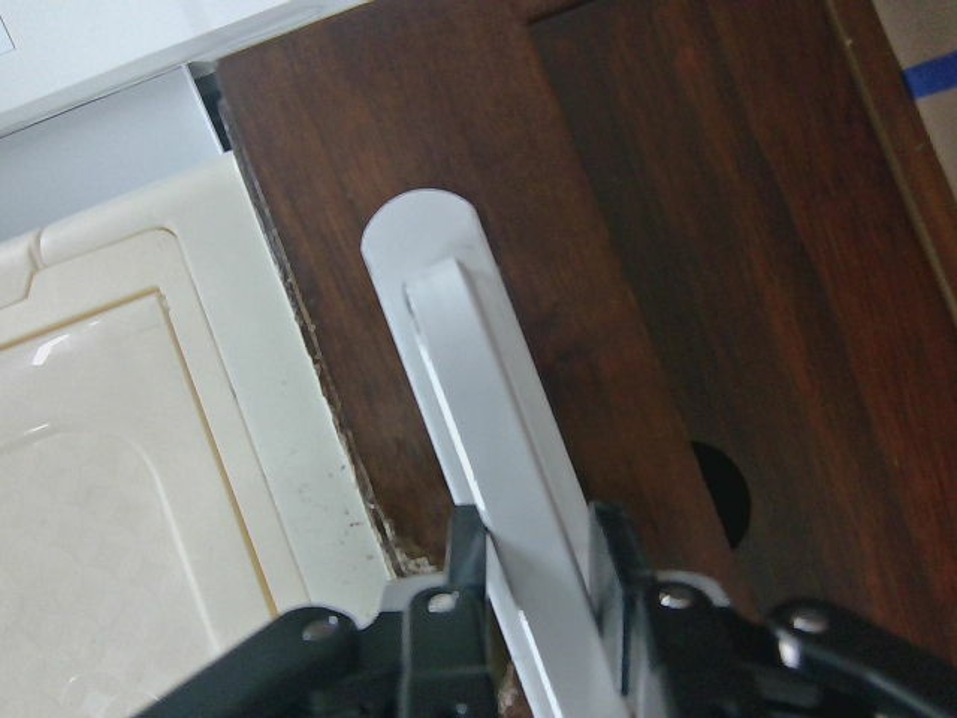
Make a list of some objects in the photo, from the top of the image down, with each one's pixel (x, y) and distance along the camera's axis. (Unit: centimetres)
1. dark wooden cabinet: [724, 274]; 21.4 cm
2. cream plastic panel: [175, 477]; 22.1 cm

